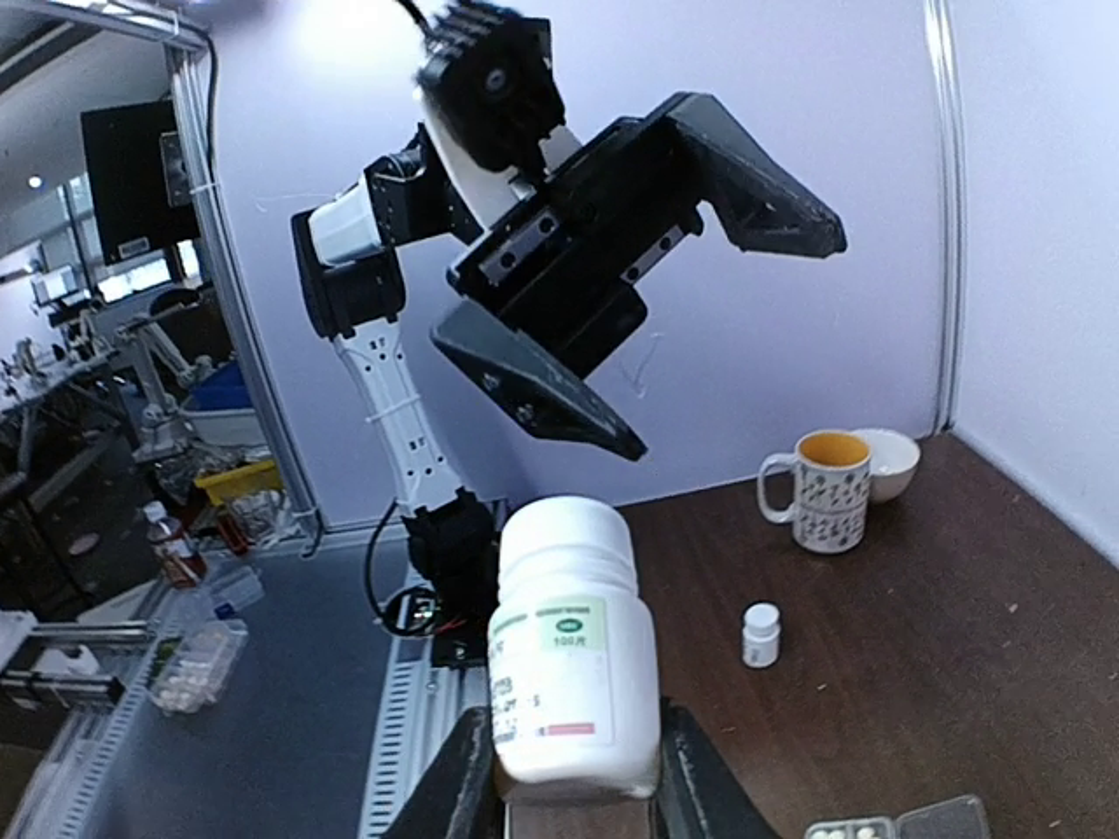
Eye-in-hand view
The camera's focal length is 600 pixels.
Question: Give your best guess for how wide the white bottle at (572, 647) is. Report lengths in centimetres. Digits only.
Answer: 2.7

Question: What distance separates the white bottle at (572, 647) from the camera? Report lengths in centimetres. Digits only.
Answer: 8.5

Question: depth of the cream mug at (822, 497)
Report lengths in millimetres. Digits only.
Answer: 594

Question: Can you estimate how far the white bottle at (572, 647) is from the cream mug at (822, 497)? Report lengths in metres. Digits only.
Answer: 0.580

